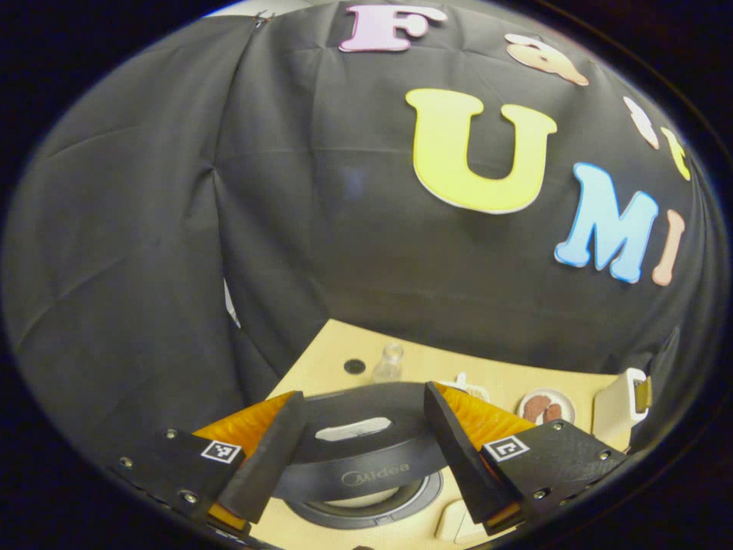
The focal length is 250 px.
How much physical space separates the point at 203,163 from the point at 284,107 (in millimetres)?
293

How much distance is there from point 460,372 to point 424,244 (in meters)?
0.43

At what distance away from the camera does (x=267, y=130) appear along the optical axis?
51.1cm

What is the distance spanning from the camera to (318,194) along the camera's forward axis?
61.5cm

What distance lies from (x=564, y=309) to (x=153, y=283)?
1188mm

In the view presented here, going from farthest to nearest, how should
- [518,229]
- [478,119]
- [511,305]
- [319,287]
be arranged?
[319,287]
[511,305]
[518,229]
[478,119]

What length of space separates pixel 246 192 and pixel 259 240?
0.17 m

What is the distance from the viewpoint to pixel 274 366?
984 mm

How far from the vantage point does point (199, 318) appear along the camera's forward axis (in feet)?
2.07

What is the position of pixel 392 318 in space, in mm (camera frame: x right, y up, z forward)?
(79, -153, 734)

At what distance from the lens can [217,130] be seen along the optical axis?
51.0cm

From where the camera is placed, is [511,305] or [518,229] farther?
[511,305]

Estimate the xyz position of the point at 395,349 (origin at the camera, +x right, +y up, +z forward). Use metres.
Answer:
(0.059, -0.168, 0.462)

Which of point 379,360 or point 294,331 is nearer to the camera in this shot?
point 379,360

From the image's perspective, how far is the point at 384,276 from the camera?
26.49 inches

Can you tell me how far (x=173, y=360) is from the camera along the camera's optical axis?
53.4cm

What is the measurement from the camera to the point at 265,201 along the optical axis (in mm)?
626

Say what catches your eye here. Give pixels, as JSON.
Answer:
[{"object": "rice cooker", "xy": [363, 458]}]
